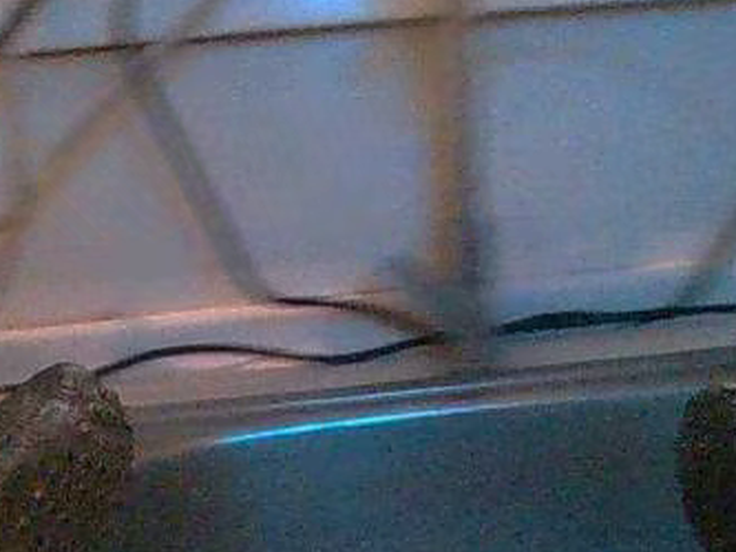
### How far is point (102, 115) away from point (27, 153)? Measure in centimetres.
Around 5 centimeters

### At what distance from the camera does point (460, 352) appear? Measure in centimetres.
Around 52 centimeters

### Let me know the depth of point (224, 433). Measure in centimetres.
Around 47 centimeters

### At what distance from the camera does point (463, 171) appear? Measure in centimetres.
Around 50 centimeters

### Tell me how far into the scene point (27, 153) sits, measured from the camera. Measure in centimetres.
Around 49 centimeters

### Is the gap between the camera and point (608, 409) smaller than 90 centimeters?
Yes

### Less than 20 centimeters between the lens and point (480, 316)?
No

### Looking at this photo, what's the depth of point (102, 115)? Measure in centimetres.
Around 49 centimeters

